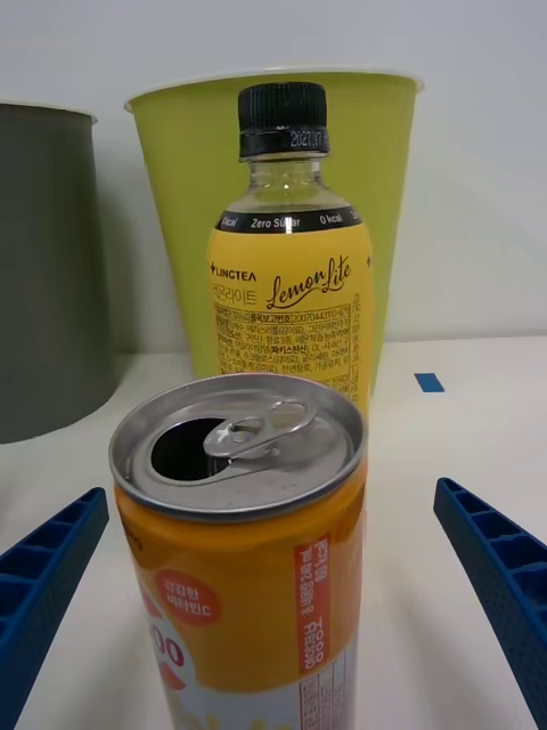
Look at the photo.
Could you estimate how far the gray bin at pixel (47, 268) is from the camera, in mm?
310 mm.

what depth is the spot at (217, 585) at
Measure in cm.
7.5 cm.

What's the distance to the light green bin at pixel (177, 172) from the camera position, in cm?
27.3 cm.

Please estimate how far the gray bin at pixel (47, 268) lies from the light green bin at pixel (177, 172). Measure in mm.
117 mm.

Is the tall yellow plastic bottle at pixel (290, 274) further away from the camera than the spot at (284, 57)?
No.

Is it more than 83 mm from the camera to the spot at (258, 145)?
Yes.

